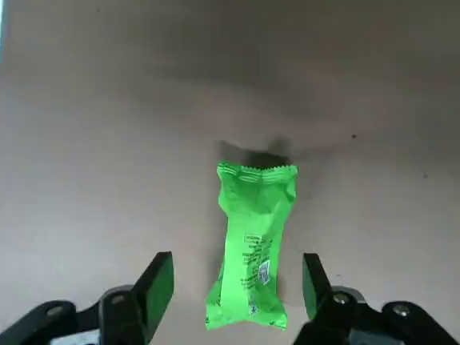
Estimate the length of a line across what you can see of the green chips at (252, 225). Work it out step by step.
Real size ≈ 11.5 cm
Opposite edges: (245, 321), (258, 151)
Size in the image = √((258 - 245)² + (321 - 151)²) = 170 px
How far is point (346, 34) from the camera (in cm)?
21.8
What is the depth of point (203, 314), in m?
0.25
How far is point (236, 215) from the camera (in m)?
0.18
